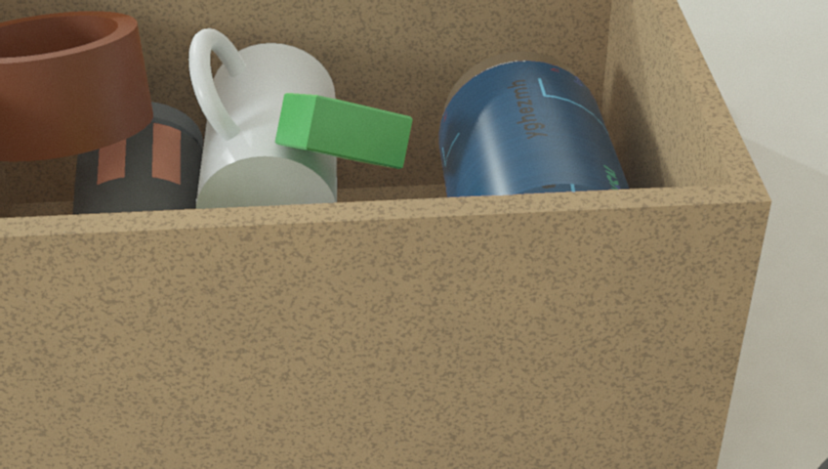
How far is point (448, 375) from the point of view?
52.2 cm

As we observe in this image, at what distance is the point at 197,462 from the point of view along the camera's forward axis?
0.546 m

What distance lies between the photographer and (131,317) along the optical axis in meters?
0.492

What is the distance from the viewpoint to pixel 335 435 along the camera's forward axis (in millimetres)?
541

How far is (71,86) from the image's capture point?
22.93 inches

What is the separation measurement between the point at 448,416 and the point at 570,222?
113mm

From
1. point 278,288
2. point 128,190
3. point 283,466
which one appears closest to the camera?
point 278,288

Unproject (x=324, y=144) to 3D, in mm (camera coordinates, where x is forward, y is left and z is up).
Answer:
(569, 41, 41)

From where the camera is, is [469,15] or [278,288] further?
[469,15]

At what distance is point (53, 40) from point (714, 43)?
1.577 feet

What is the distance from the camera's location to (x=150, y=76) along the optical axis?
2.327 feet

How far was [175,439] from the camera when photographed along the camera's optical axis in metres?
0.536

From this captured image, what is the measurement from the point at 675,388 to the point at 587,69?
0.815 feet

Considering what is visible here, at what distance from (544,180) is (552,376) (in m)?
0.086

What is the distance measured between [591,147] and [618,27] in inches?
5.06

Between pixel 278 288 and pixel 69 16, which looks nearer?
pixel 278 288

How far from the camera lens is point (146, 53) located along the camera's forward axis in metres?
0.700

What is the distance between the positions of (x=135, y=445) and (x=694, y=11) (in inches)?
23.08

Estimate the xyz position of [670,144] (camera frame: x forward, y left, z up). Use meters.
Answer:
(0.580, -0.119, 0.042)

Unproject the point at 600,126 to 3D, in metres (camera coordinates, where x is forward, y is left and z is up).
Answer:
(0.614, -0.092, 0.053)

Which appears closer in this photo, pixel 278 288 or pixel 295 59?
pixel 278 288

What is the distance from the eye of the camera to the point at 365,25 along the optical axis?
2.287ft

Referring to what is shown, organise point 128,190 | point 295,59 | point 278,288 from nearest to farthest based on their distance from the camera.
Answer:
1. point 278,288
2. point 128,190
3. point 295,59
